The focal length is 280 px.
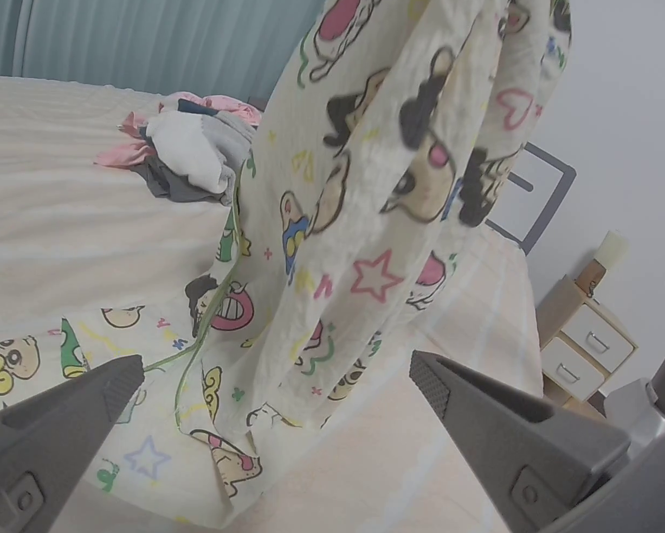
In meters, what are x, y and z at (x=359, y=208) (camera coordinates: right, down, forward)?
(0.010, -0.020, 0.098)

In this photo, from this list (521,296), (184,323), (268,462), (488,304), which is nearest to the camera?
(268,462)

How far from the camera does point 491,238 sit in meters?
1.040

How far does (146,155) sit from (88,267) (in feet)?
0.763

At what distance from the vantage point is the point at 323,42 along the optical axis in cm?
10.9

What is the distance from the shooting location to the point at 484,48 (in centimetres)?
8.0

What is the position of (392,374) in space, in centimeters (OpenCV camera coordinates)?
(6.2, 10.8, 27.9)

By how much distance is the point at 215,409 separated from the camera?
0.528 feet

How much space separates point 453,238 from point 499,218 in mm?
1364

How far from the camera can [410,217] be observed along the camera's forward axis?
4.25 inches

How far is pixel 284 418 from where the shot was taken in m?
0.191

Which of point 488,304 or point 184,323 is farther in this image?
point 488,304

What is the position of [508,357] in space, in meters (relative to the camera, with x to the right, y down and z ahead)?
(0.274, 0.146, 0.408)

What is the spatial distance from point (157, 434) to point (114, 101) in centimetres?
86.4

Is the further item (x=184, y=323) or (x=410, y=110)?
(x=184, y=323)

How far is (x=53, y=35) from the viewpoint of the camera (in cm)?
48.3

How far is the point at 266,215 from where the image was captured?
0.524 feet

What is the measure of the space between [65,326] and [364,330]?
20.2 centimetres

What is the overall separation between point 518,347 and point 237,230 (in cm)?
50.0

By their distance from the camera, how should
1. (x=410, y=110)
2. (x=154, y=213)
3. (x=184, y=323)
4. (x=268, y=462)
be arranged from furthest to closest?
(x=154, y=213)
(x=184, y=323)
(x=268, y=462)
(x=410, y=110)

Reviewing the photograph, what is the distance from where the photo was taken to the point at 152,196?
31.7 centimetres

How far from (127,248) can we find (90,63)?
4.025ft

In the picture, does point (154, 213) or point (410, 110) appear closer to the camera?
point (410, 110)
